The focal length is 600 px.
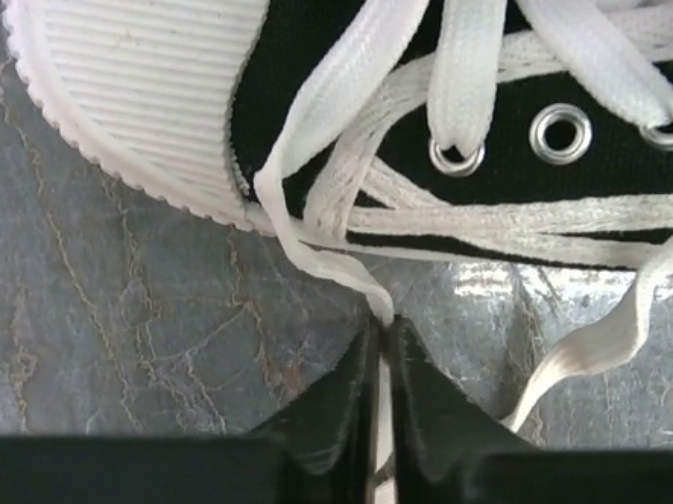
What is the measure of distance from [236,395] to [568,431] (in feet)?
0.295

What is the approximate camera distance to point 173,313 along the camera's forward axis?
15.4cm

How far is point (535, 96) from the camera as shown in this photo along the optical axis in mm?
84

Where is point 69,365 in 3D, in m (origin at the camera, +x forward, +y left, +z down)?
(0.159, 0.068, 0.029)

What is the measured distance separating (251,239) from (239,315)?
0.066 feet

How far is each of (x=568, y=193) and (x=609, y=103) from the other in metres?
0.014

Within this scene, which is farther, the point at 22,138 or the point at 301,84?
the point at 22,138

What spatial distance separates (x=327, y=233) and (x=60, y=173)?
78 mm

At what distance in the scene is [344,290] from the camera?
5.93 inches

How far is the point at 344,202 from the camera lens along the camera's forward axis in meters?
0.100

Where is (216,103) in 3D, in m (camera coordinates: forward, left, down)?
(0.103, 0.020, -0.025)

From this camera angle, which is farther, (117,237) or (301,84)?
(117,237)

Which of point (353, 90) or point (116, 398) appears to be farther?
point (116, 398)

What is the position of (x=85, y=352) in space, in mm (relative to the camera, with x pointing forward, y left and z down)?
(158, 64, 26)

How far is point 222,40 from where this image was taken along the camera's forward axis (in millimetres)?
101

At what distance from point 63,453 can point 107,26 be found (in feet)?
0.280

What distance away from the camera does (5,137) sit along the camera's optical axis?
146 mm

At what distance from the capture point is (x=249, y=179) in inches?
4.18

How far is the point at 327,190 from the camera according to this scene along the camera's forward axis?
10.0 cm

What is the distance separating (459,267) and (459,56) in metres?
0.071

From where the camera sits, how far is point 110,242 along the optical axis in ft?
0.495
